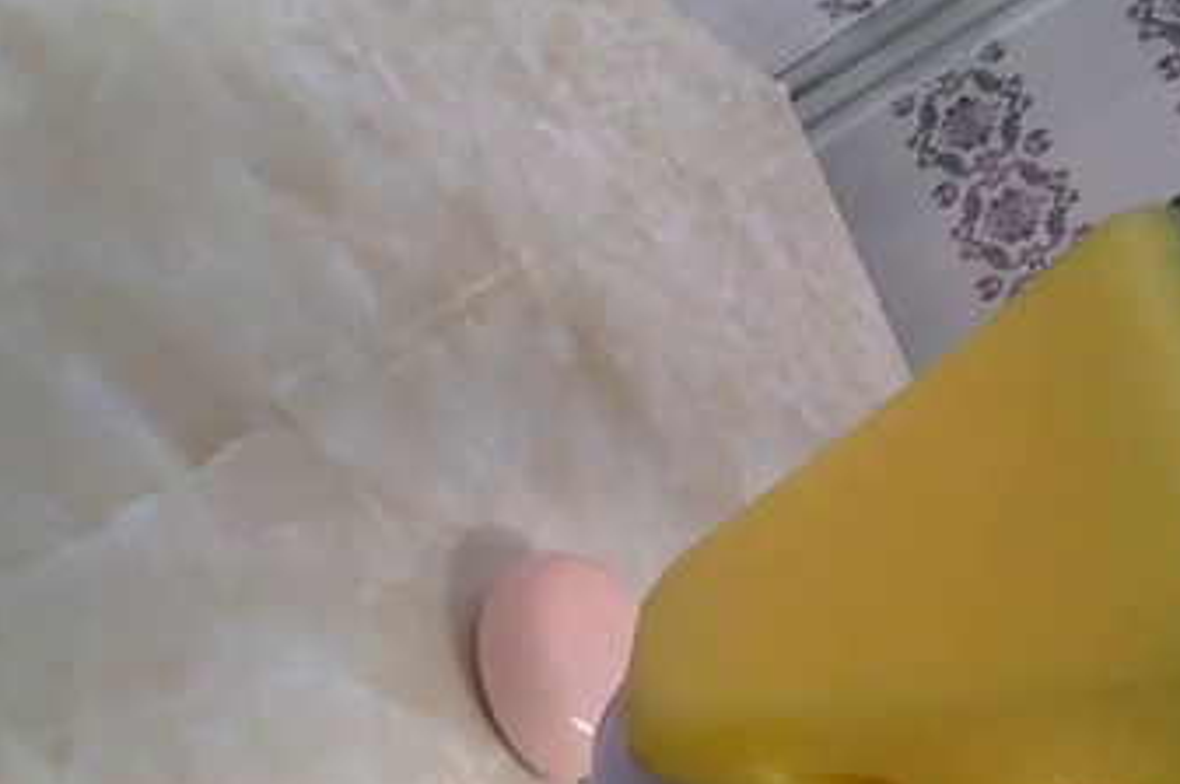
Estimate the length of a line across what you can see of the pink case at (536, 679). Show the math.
Physical size ≈ 4.2 cm
Opposite edges: (510, 747), (584, 561)
Size in pixels = √((584 - 510)² + (747 - 561)²) = 200 px
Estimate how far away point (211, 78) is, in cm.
28.2
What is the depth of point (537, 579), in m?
0.27
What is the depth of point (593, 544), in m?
0.33
